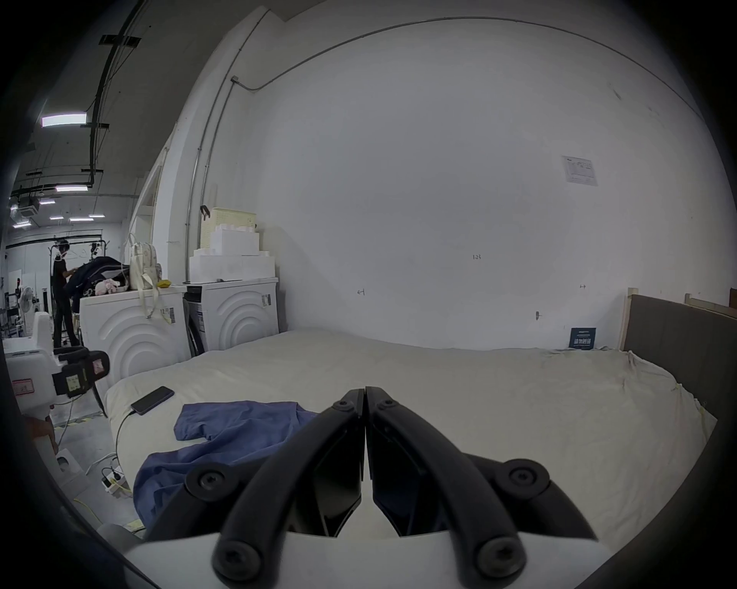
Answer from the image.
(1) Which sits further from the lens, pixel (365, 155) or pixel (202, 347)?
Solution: Pixel (365, 155) is more distant.
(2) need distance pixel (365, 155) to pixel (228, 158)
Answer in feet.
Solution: Roughly 5.1 ft.
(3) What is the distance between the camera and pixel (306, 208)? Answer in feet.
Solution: 4.6 ft, roughly.
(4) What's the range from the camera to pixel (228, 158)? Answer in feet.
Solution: I'd say 5.3 ft.
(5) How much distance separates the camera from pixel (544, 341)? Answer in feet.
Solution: Estimated at 2.9 ft.
